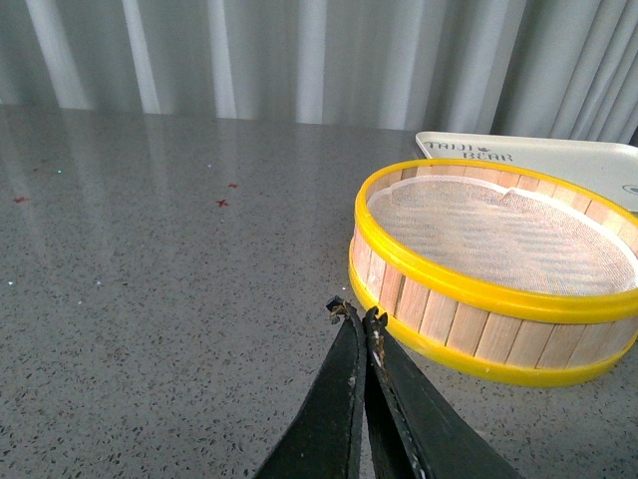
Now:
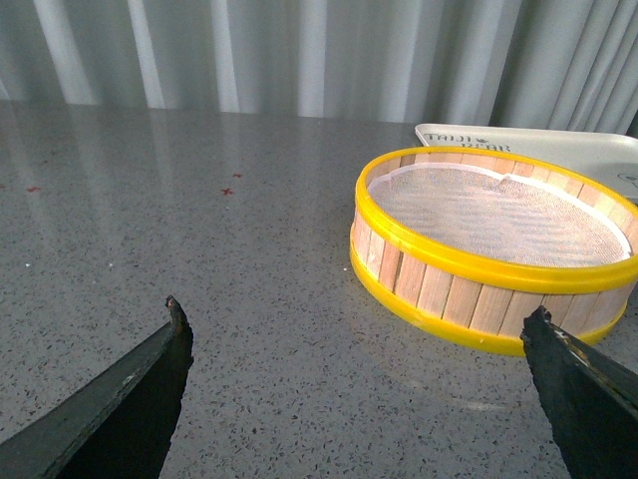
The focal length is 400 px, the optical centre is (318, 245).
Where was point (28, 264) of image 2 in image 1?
[11, 283]
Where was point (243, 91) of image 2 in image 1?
[241, 97]
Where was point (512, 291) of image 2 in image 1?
[521, 320]
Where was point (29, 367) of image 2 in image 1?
[6, 399]
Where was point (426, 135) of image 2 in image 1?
[426, 143]
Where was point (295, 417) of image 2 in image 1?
hidden
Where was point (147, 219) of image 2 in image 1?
[138, 232]
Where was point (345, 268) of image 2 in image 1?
[344, 288]
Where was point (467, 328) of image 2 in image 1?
[472, 357]
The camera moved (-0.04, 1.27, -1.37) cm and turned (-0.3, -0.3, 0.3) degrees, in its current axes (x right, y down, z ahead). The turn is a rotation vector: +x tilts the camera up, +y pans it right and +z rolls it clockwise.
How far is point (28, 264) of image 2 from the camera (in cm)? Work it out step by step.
In image 1: (11, 283)
Lens distortion: small
Corrected for the turn = (11, 283) rotated by (0.3, 0.3, -0.3) degrees = (15, 282)
Parallax in y = 282 - 264 = 18 px
Pixels from centre = 282 - 245 = 37 px
Depth = (focal length * move down - pixels from centre * move ahead) / parallax = (400 * 1.27 - 37 * (-1.37)) / 18 = (508 - (-50.69)) / 18 = 558.69 / 18 = 31.0 cm
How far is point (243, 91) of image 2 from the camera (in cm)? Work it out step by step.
In image 1: (241, 97)
Lens distortion: small
Corrected for the turn = (241, 97) rotated by (0.3, 0.3, -0.3) degrees = (242, 95)
Parallax in y = 95 - 91 = 4 px, too small to triangulate
Depth ≈ 70.9 cm
